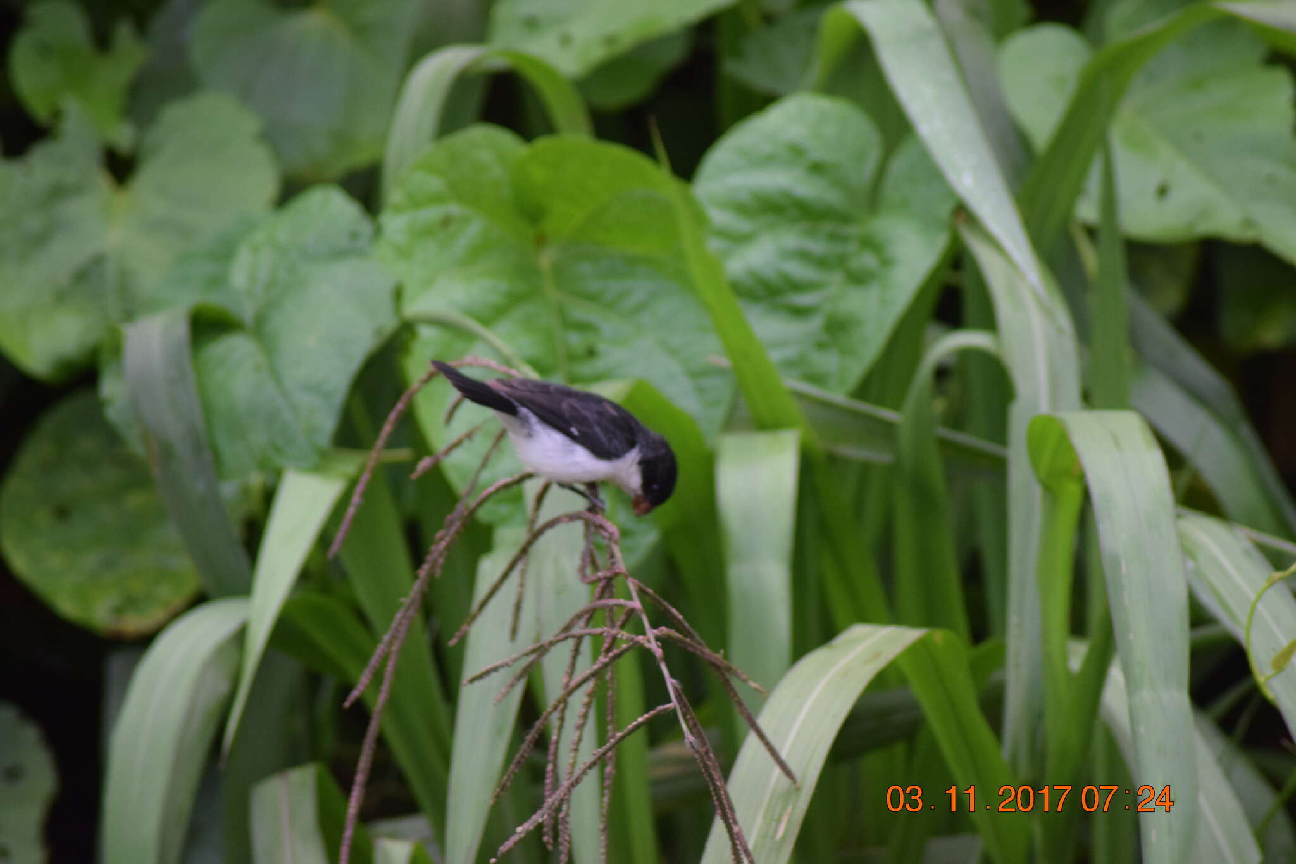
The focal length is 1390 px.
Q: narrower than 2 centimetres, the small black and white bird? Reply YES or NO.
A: NO.
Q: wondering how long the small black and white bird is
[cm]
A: 9.2 centimetres or so.
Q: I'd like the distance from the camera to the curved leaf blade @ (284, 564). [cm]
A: It's 56.1 centimetres away.
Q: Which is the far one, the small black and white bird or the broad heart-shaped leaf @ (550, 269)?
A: The broad heart-shaped leaf is further.
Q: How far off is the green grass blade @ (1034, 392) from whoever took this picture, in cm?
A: Maybe 57.9 centimetres.
